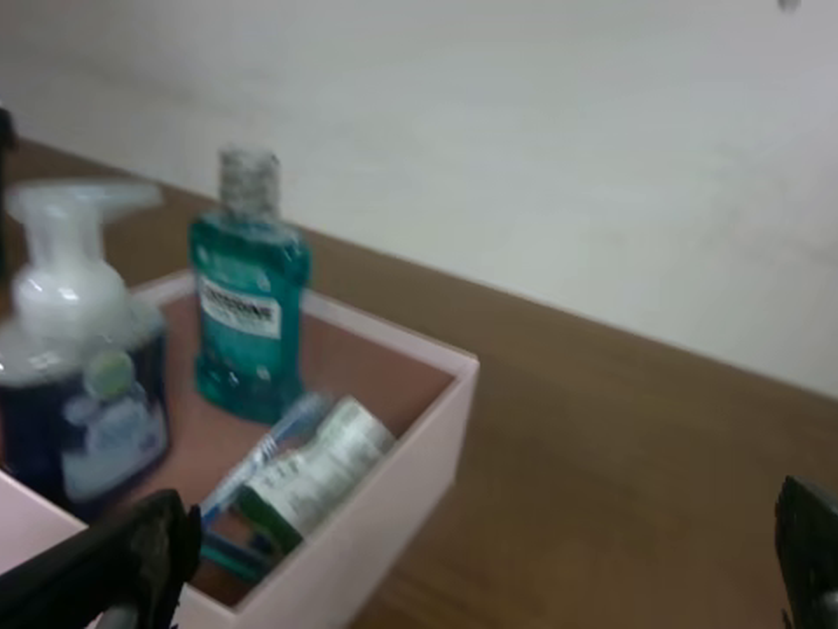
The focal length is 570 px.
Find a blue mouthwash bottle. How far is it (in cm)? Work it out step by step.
Position in the image: (250, 254)
Edges: (198, 285), (304, 285)
Apparent span = 304 - 198 = 106 px
True span: about 6.6 cm
Distance = focal length * true span / apparent span = 570 * 6.6 / 106 = 35.5 cm
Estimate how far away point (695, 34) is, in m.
0.504
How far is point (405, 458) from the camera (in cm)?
25.7
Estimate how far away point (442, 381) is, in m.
0.342
